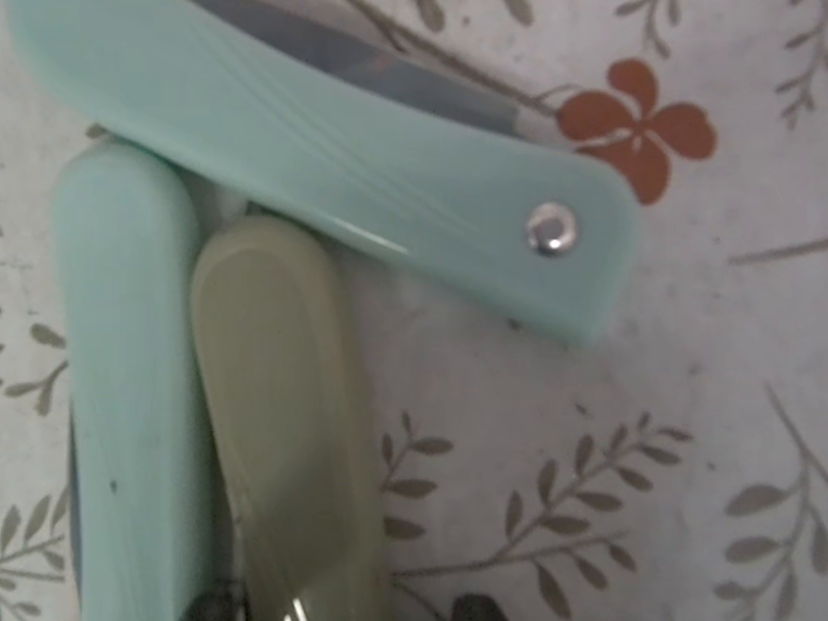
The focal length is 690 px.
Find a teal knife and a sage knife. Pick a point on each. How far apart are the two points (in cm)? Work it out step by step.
Teal knife: at (128, 339), depth ≈ 10.5 cm
Sage knife: at (281, 392), depth ≈ 9.6 cm
Gap in the image plane ≈ 2.5 cm
Depth gap = 10.5 − 9.6 = 0.9 cm
Total distance = √(gap in the image plane² + depth gap²) = √(2.5² + 0.9²) = 2.7 cm
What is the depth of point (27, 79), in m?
0.115
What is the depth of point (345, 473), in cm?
9.5
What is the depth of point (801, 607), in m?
0.091
